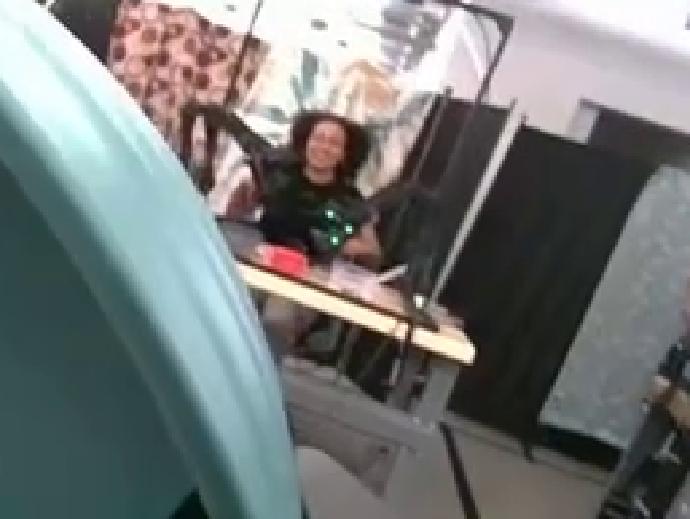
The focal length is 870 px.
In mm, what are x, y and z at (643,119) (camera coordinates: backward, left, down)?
(-4480, -1351, -638)

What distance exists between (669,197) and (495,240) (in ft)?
2.688

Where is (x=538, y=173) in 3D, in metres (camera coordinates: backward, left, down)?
(-4.391, -0.874, -0.392)

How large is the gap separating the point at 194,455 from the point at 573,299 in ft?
14.826

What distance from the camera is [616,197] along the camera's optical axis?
444.4cm

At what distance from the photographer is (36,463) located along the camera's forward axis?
124 millimetres

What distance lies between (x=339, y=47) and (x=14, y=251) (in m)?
3.754

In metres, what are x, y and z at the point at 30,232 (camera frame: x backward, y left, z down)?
(-0.111, 0.042, -0.004)

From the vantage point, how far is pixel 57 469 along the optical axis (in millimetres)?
123

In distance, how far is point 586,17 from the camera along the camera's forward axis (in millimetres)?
4454

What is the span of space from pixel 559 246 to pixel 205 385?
4472 mm

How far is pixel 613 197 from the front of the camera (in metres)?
4.442

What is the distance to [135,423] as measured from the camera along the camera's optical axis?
0.381ft

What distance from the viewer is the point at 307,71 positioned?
3.754 meters

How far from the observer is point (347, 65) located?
12.364 ft

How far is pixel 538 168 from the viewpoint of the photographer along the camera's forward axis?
4.391 metres
